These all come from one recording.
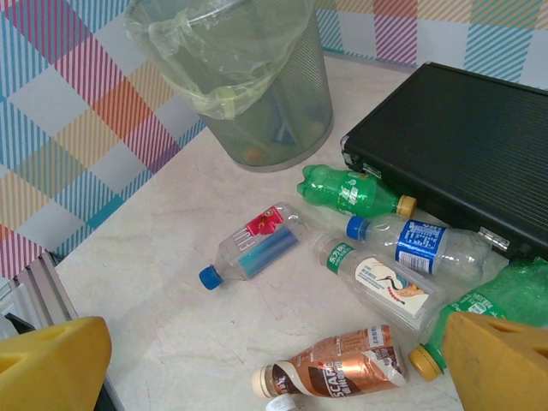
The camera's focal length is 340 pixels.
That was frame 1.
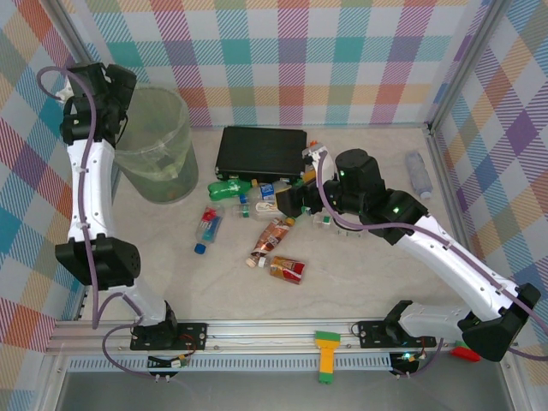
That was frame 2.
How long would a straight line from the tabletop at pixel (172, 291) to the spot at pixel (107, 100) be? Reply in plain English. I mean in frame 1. About 38.7 cm, straight-line.
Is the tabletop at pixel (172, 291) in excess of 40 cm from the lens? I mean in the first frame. Yes.
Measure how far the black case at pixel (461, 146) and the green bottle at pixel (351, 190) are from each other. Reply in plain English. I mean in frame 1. Around 14.5 cm, point to point.
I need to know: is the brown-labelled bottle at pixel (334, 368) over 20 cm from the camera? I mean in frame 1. Yes.
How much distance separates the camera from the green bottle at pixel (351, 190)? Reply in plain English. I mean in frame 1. 44.0 cm or so.
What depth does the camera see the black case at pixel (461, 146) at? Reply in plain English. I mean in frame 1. Somewhere near 41.5 cm.
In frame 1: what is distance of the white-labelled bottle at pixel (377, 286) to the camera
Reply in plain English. It's about 35.8 cm away.
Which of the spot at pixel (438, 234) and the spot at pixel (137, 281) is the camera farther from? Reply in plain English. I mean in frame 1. I'd go with the spot at pixel (137, 281).
